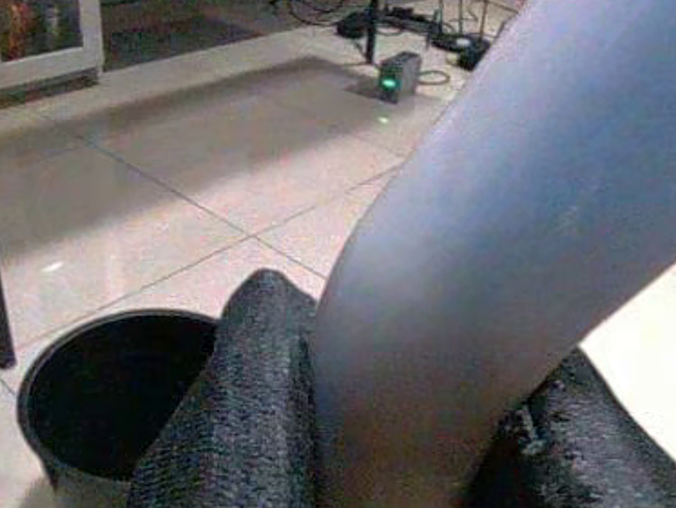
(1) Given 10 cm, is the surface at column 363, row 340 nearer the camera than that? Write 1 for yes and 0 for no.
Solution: 1
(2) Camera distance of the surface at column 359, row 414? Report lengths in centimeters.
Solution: 6.8 cm
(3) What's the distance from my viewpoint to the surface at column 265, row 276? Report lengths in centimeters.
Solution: 10.2 cm
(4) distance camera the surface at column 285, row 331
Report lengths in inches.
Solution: 3.0 in
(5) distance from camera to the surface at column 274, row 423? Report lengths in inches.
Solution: 2.4 in
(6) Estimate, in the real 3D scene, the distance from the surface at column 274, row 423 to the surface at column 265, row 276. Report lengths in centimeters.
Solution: 4.4 cm
